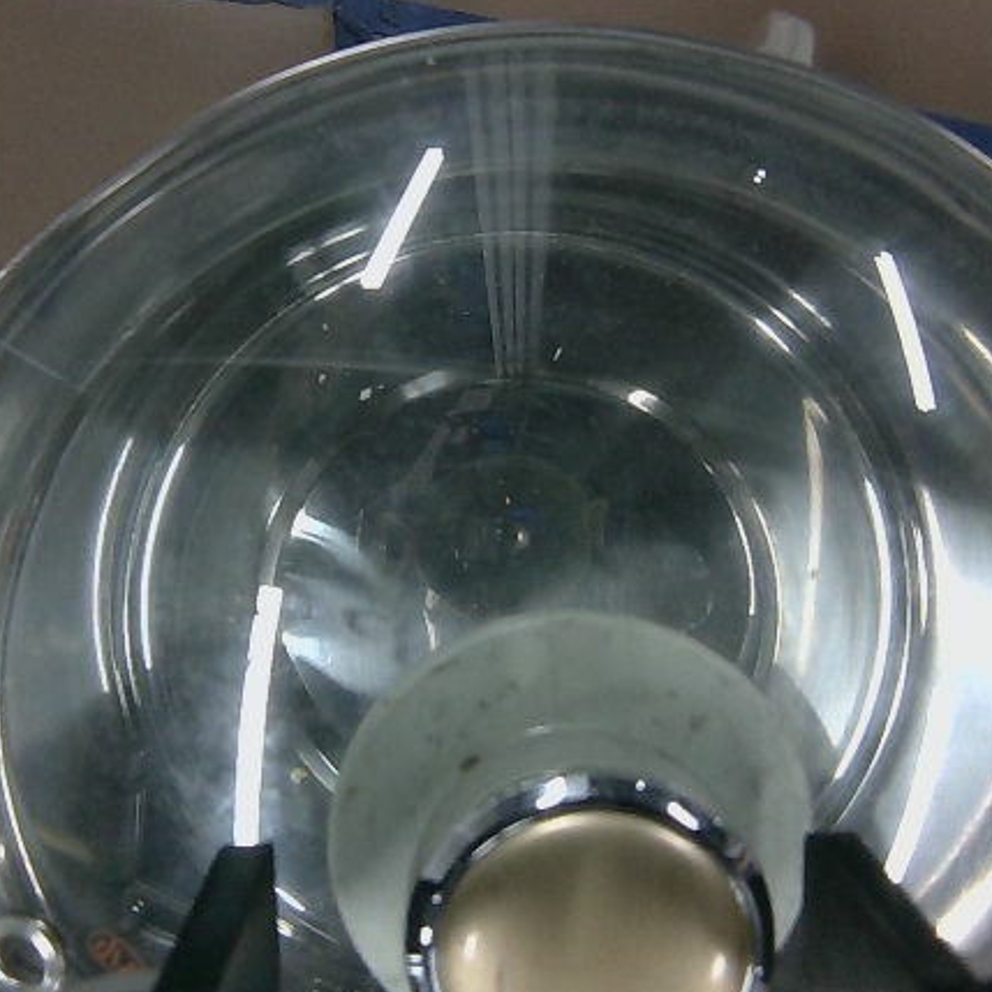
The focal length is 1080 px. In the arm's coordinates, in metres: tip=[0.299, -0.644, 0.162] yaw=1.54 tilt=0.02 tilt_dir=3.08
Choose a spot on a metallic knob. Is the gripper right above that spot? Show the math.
Metallic knob: pixel (597, 928)
Going straight down, the gripper lands at: (534, 877)
Offset right in the image ~ 0.005 m
Offset up in the image ~ 0.009 m (measured in the arm's xy plane; from this camera angle, the point appears below the landing spot)
Image right, in the arm's axes = (cos(yaw), sin(yaw)) = (cos(1.54), sin(1.54)) = (0.031, 1.000)
Image up, in the arm's axes = (-sin(yaw), cos(yaw)) = (-1.000, 0.031)
Move = offset right * image right + offset up * image up = 0.005 * (0.031, 1.000) + 0.009 * (-1.000, 0.031) = (-0.009, 0.005) m
Target = tip + move = (0.299, -0.644) + (-0.009, 0.005) = (0.290, -0.639) m
Distance to move = sqrt((-0.009)**2 + 0.005**2) = 0.010 m
Lined up (within 0.02 m)? 0.010 < 0.02, so yes
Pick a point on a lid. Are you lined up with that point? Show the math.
Lid: pixel (176, 502)
Going straight down, the gripper lands at: (534, 877)
Offset right in the image ~ -0.077 m
Offset up in the image ~ 0.048 m
Image right, in the arm's axes = (cos(yaw), sin(yaw)) = (cos(1.54), sin(1.54)) = (0.031, 1.000)
Image up, in the arm's axes = (-sin(yaw), cos(yaw)) = (-1.000, 0.031)
Move = offset right * image right + offset up * image up = -0.077 * (0.031, 1.000) + 0.048 * (-1.000, 0.031) = (-0.050, -0.076) m
Target = tip + move = (0.299, -0.644) + (-0.050, -0.076) = (0.249, -0.720) m
Distance to move = sqrt((-0.050)**2 + (-0.076)**2) = 0.091 m
Lined up (within 0.02 m)? 0.091 >= 0.02, so no
